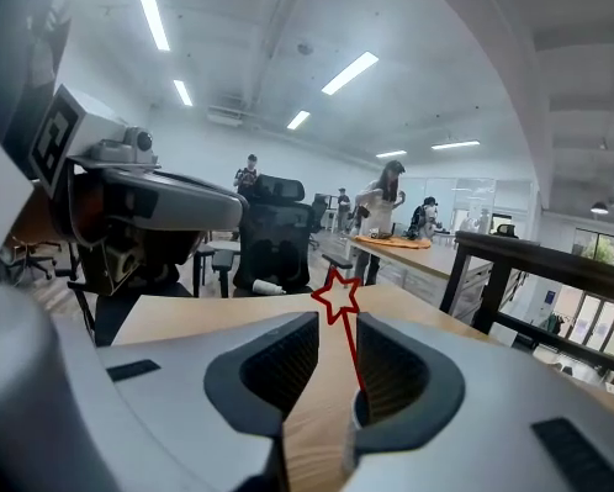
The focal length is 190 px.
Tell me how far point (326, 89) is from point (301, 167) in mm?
3334

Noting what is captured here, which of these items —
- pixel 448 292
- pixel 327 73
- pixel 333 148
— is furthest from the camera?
pixel 333 148

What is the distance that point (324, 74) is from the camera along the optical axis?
3.03m

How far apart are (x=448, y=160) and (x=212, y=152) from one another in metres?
7.33

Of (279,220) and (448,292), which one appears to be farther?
(279,220)

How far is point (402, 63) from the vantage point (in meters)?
2.18

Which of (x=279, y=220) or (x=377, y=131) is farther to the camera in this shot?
(x=377, y=131)

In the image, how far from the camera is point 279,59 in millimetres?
2710

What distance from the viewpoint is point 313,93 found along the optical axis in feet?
12.49

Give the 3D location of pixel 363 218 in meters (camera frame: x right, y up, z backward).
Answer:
(0.585, 0.281, -1.877)

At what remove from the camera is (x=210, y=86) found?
372.6cm

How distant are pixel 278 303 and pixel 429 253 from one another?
1.43 m

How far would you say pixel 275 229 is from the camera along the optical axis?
1.28 meters

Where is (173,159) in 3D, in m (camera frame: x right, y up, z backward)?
(-3.971, 2.345, -4.638)

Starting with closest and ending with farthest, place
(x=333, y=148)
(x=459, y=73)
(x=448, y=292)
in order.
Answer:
(x=448, y=292) < (x=459, y=73) < (x=333, y=148)

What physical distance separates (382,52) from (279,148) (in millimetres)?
4062

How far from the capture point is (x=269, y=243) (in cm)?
127.2

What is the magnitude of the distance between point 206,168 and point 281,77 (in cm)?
327.0

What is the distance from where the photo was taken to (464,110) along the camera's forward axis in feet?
9.09

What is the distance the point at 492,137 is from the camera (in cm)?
307.3

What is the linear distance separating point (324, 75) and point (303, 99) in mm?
1186

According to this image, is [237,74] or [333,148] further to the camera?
[333,148]

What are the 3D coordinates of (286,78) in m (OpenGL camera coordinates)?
(-0.619, 3.765, -3.321)
